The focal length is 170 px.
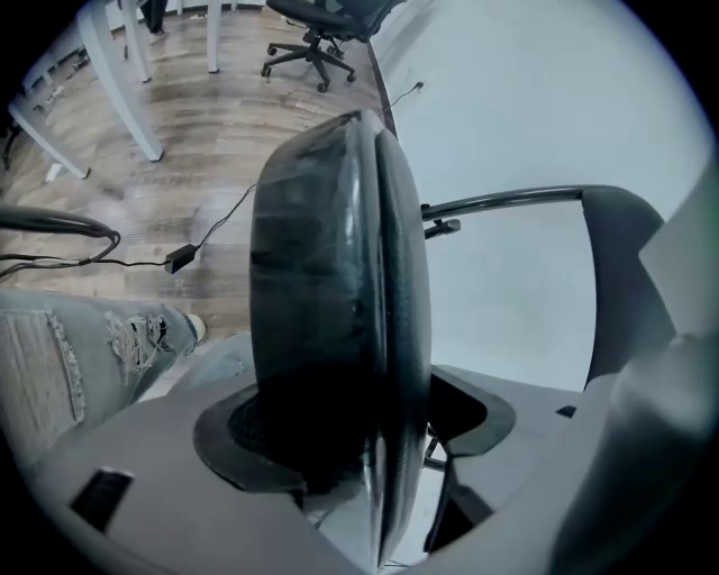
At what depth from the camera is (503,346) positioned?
44.0 centimetres

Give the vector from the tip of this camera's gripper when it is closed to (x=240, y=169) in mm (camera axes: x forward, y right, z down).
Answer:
(410, -484, -529)

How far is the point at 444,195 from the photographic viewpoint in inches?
24.35

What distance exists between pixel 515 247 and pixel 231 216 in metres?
0.96

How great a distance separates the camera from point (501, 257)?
44.2 centimetres

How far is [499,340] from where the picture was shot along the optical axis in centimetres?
45.3

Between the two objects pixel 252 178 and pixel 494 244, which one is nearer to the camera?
pixel 494 244

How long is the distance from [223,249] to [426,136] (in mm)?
1009

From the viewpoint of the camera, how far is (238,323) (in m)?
0.52

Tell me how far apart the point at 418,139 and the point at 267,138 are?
71.9cm

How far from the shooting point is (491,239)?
0.46m

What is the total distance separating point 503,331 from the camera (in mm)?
443

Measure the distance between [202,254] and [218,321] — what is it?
9.68 inches

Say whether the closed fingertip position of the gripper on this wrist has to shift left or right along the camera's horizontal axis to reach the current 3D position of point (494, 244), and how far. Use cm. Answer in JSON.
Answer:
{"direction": "right", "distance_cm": 43.2}

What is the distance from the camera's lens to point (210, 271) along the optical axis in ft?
1.58

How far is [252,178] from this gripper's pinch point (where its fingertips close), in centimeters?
78.4

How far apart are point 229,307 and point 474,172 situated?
3.301 ft

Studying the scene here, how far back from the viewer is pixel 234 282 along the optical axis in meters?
0.52

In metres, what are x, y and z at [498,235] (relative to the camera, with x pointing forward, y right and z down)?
(0.444, 0.447, -0.165)

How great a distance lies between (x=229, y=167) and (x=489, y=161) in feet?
3.21

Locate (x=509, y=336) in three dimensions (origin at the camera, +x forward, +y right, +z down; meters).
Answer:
(0.427, 0.482, 0.160)

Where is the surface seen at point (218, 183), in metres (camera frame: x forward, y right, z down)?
(0.484, -0.545, -0.400)
